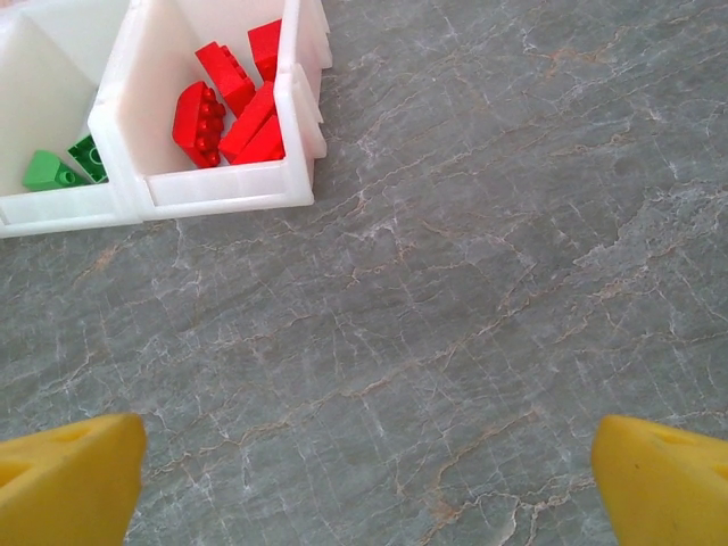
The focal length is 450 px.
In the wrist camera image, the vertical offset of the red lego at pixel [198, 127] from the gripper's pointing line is 2.6 centimeters up.
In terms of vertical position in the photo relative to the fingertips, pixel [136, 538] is further down.
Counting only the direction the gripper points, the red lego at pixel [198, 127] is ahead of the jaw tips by 25.5 centimeters.
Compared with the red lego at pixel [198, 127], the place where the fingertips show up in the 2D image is lower.
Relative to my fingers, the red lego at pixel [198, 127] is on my left.
